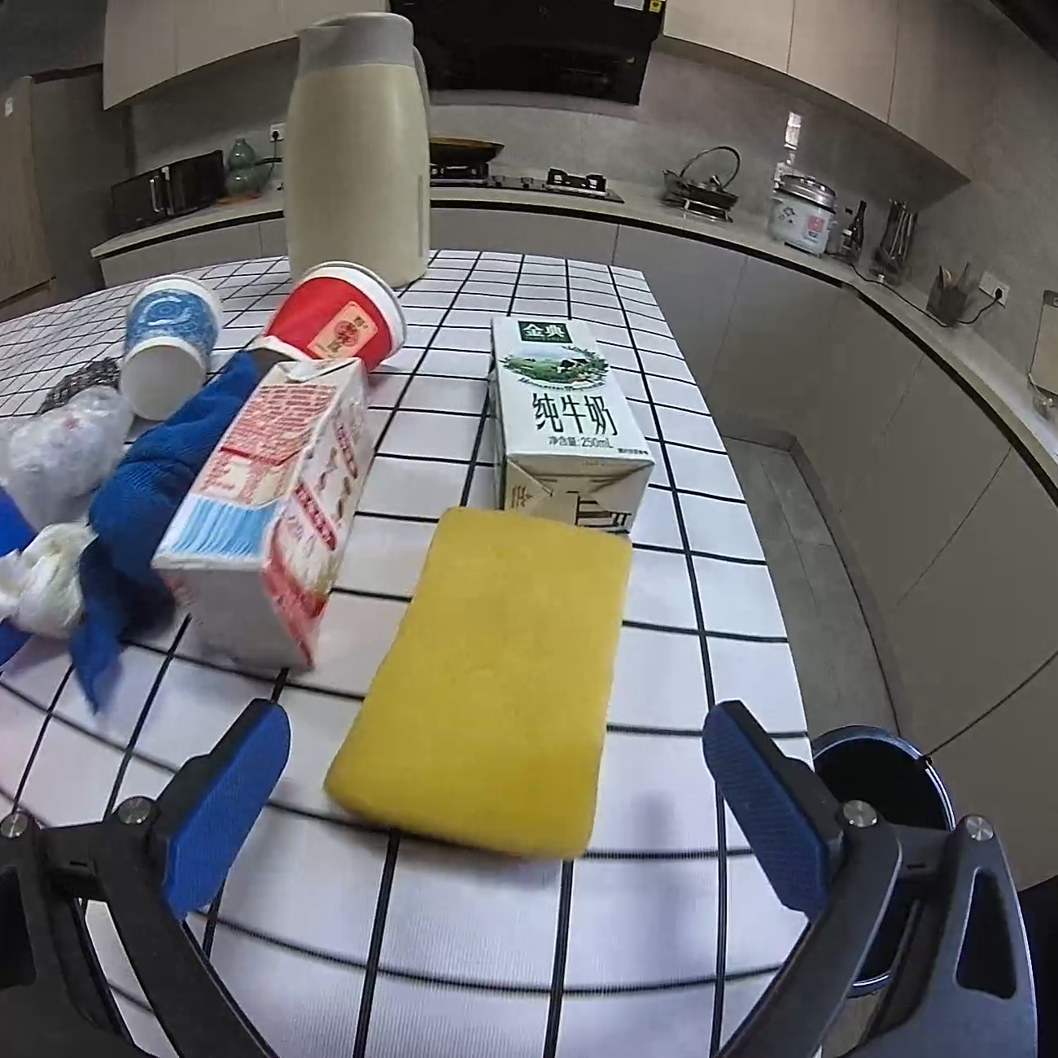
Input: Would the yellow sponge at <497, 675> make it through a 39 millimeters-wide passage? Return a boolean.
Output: false
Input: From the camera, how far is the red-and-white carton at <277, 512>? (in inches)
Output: I'd say 5.0 inches.
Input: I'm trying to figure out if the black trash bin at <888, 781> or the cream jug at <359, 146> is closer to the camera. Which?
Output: Going with the cream jug.
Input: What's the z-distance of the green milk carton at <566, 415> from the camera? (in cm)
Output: Depth: 17.8 centimeters.
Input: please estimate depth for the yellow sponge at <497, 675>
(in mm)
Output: 128 millimeters from the camera.
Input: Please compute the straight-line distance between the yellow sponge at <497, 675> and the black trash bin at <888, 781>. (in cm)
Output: 47.3 centimeters
